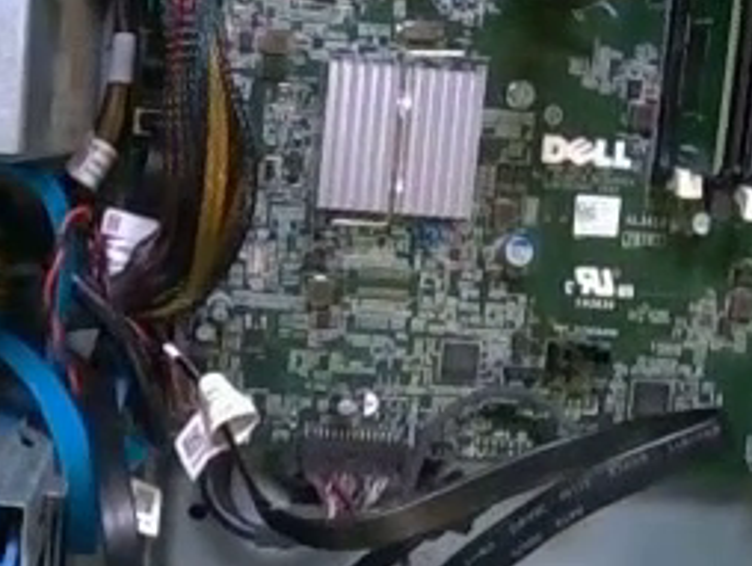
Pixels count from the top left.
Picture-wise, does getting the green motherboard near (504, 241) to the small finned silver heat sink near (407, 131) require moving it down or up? up
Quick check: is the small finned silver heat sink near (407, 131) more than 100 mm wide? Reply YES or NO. NO
